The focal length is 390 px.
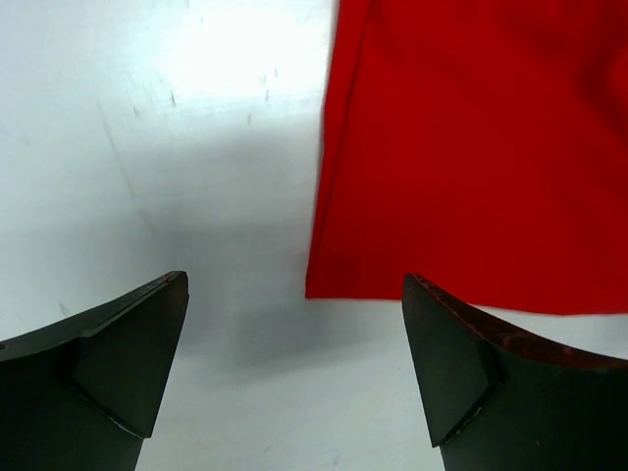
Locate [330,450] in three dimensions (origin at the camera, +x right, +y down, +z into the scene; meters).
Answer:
(0.015, 0.138, 0.250)

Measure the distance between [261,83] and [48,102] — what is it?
93mm

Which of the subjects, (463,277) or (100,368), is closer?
(100,368)

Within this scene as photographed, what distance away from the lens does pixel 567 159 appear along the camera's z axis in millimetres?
210

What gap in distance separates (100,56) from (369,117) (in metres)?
0.123

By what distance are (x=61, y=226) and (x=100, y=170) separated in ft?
0.110

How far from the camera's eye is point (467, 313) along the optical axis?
0.328 ft

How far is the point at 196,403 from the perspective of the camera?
8.75 inches

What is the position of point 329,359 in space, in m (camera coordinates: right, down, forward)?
(0.013, 0.071, 0.228)

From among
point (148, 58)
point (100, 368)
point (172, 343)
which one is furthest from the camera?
point (148, 58)

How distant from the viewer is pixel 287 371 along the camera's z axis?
22.6cm

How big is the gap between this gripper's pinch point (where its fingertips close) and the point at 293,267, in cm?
5.8

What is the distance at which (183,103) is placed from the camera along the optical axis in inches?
6.85

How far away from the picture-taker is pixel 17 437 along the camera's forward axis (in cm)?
6.7

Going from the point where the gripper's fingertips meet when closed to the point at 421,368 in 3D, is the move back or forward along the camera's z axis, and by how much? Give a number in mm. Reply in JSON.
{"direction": "back", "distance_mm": 25}

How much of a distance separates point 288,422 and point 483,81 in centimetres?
22.1

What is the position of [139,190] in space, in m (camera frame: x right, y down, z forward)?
(-0.079, -0.023, 0.182)

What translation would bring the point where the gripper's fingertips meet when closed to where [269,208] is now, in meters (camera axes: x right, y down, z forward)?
(-0.013, -0.032, 0.046)

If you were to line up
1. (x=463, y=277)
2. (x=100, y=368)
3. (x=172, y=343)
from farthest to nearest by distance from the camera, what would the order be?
(x=463, y=277), (x=172, y=343), (x=100, y=368)

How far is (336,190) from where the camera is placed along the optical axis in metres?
0.195

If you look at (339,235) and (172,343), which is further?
(339,235)

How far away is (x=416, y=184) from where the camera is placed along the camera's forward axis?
201mm

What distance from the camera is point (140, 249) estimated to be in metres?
0.191

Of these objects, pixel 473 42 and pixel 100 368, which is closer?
pixel 100 368

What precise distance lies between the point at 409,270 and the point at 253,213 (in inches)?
3.63

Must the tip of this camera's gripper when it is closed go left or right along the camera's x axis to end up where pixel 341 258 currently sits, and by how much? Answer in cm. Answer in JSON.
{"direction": "right", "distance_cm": 2.4}

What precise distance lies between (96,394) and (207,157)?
0.396ft
